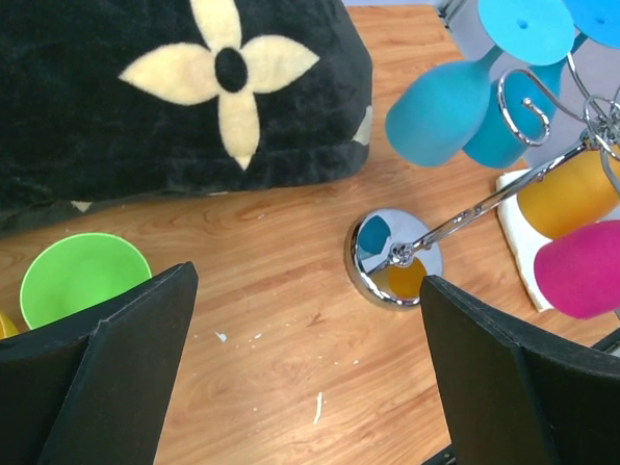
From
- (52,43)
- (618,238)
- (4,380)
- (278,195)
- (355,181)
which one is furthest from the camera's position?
(355,181)

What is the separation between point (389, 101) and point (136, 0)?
1.564 ft

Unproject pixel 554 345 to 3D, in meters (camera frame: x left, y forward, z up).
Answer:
(-0.051, 0.084, -0.023)

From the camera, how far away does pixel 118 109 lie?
1.038 feet

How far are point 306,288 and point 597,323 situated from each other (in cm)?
50.5

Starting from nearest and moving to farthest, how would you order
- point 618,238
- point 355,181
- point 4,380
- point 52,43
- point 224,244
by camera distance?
point 4,380 < point 52,43 < point 618,238 < point 224,244 < point 355,181

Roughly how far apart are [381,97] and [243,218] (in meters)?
0.339

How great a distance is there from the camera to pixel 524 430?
0.077m

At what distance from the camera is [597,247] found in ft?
1.134

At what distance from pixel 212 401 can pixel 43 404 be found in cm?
40.3

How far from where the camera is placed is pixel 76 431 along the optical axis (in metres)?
0.076

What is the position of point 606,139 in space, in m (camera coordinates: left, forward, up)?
(-0.217, 0.293, 0.068)

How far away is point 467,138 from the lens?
15.36 inches

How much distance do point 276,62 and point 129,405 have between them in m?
0.327

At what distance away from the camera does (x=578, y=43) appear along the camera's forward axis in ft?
1.104

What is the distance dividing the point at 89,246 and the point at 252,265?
0.733ft

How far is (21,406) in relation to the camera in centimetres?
6.1

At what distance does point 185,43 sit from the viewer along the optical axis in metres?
0.317

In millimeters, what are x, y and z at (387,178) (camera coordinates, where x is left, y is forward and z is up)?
(-119, 627, 83)

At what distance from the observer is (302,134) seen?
1.331 ft

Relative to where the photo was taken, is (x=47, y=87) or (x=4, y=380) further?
(x=47, y=87)

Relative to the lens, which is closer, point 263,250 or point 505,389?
point 505,389

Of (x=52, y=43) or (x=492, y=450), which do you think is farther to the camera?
(x=52, y=43)
